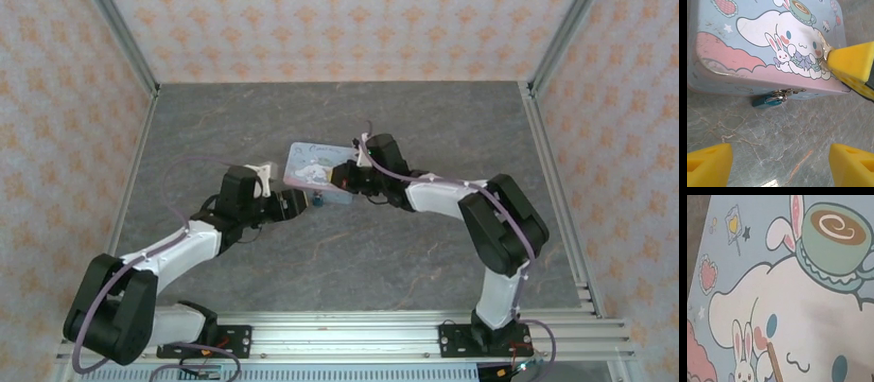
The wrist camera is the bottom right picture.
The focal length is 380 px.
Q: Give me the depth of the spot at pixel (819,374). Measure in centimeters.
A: The z-distance from the camera to the spot at pixel (819,374) is 10.2 centimeters.
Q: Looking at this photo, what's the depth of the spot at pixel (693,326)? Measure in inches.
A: Along the camera's viewing axis, the spot at pixel (693,326) is 7.0 inches out.
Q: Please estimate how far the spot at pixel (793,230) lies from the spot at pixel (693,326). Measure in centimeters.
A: The distance separating the spot at pixel (793,230) and the spot at pixel (693,326) is roughly 7.9 centimeters.
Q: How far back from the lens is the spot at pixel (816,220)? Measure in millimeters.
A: In this image, the depth of the spot at pixel (816,220) is roughly 111 millimeters.
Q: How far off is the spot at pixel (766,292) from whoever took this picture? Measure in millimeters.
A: Looking through the camera, the spot at pixel (766,292) is about 130 millimeters away.
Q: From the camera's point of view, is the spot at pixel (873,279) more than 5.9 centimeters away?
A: yes
